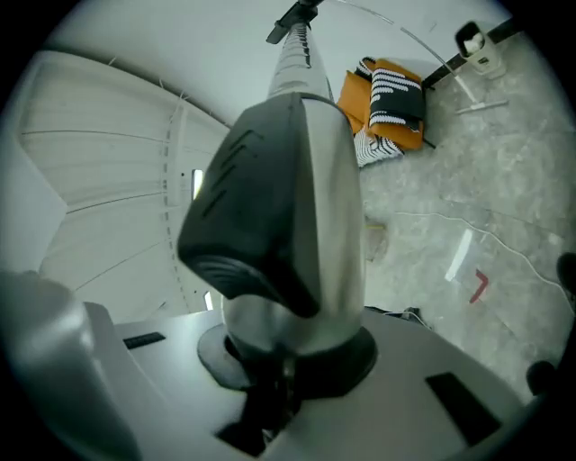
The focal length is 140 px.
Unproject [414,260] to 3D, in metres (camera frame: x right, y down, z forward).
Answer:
(0.941, 0.227, 0.800)

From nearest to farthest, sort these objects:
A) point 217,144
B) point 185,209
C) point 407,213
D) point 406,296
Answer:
point 406,296
point 407,213
point 185,209
point 217,144

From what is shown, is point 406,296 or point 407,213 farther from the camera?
point 407,213

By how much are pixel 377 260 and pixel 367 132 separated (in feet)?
4.014

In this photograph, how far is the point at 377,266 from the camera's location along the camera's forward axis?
1283mm

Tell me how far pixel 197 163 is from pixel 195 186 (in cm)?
68.7

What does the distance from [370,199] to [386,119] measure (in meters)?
1.218

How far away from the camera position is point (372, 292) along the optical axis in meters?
1.269

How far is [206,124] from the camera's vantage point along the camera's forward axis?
76.20 inches

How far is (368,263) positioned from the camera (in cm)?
148.6

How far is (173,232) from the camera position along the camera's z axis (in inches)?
69.82

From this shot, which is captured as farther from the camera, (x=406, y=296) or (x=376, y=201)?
(x=376, y=201)

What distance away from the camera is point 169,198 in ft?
5.252

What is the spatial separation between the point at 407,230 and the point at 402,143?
2.233 feet

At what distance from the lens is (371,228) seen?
5.122 ft

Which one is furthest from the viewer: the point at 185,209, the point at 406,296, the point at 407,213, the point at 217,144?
the point at 217,144

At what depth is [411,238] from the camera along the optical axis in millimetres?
868

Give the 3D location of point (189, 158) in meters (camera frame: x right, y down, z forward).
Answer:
(-1.688, -1.224, 1.831)

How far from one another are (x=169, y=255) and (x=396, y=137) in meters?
3.137

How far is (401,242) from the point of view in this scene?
38.68 inches

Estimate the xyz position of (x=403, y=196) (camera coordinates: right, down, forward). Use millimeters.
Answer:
(1042, -309, 1011)

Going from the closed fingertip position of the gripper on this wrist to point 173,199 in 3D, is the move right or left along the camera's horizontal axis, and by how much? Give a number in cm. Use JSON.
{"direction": "left", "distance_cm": 170.5}

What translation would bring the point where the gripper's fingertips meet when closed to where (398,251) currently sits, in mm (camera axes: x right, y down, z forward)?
(967, 134, 903)

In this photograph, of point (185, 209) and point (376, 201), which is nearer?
point (376, 201)

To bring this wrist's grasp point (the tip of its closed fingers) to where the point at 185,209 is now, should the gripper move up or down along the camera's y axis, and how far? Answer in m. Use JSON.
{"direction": "up", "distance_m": 0.399}

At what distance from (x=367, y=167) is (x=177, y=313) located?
14.030ft

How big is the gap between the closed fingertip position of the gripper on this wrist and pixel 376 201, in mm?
1822
